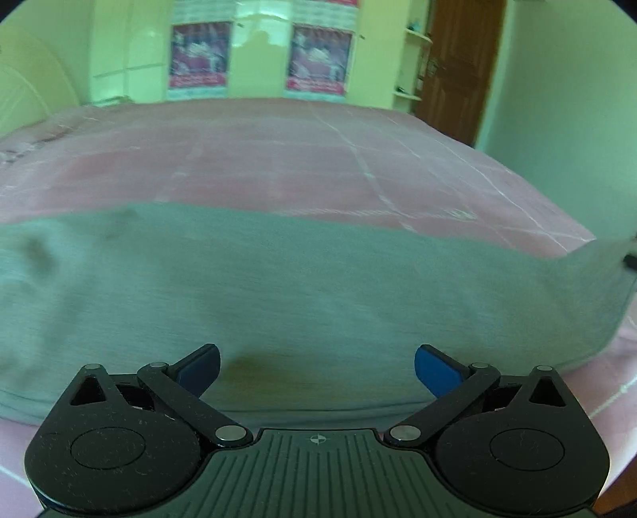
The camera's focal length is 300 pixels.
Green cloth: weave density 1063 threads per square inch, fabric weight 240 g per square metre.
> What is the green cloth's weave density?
1063 threads per square inch
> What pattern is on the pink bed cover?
White crossing lines
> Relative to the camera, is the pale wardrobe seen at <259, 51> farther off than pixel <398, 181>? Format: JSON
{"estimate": true}
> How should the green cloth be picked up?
Pinch a fold or edge of the fabric gently and lift it slowly.
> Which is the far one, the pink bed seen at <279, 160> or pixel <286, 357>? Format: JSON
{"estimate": "pink bed seen at <279, 160>"}
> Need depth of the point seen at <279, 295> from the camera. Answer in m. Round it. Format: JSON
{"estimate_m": 0.20}
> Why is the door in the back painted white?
It isn't white; it's brown.
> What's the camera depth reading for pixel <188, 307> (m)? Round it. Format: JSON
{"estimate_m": 0.18}
